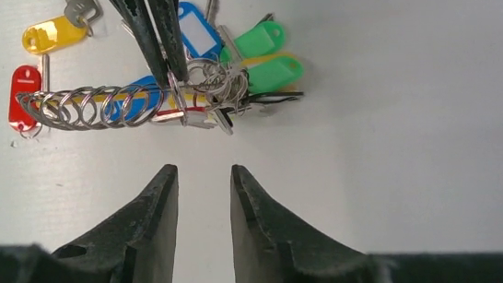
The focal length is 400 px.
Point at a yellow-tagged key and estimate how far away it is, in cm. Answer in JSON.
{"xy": [51, 35], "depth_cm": 28.7}
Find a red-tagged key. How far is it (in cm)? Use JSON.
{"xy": [27, 77], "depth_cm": 29.0}
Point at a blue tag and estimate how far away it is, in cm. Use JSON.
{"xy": [203, 42], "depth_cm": 27.7}
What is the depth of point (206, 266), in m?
0.287
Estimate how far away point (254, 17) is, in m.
0.282
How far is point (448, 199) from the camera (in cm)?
27.6
